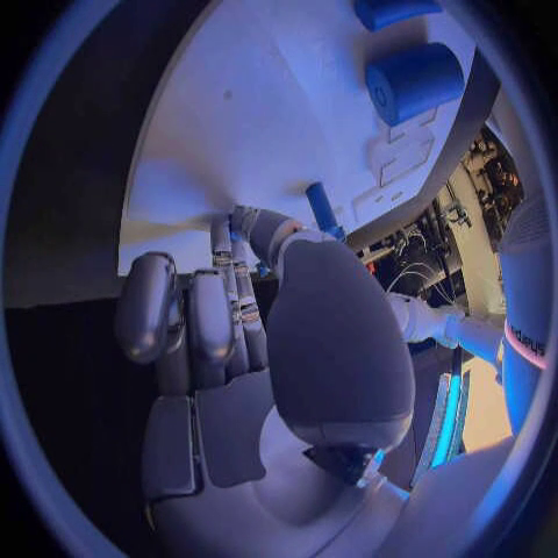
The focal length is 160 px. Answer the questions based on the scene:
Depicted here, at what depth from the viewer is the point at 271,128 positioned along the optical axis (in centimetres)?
8.0

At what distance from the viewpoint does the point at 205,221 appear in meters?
0.13

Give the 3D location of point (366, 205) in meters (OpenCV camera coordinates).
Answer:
(0.139, -0.090, 0.205)

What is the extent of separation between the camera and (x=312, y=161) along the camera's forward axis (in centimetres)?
11.5

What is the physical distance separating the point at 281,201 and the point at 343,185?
0.248ft

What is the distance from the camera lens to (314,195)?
0.12 metres

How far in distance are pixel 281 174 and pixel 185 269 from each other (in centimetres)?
16.2

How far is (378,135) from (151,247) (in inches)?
8.98

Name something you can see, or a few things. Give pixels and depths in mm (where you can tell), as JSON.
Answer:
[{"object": "cylinder", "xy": [415, 81]}, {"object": "peg", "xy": [322, 209], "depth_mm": 118}]

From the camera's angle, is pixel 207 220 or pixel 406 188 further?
pixel 406 188

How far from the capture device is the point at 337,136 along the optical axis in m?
0.10

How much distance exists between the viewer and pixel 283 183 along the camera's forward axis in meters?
0.13

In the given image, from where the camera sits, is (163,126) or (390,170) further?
(390,170)

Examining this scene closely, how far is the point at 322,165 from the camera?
4.84 inches

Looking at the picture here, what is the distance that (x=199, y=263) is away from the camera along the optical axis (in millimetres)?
198

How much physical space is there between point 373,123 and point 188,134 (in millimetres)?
135

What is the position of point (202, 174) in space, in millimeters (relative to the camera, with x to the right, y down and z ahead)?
(-50, -57, 91)

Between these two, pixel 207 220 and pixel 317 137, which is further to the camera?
pixel 207 220
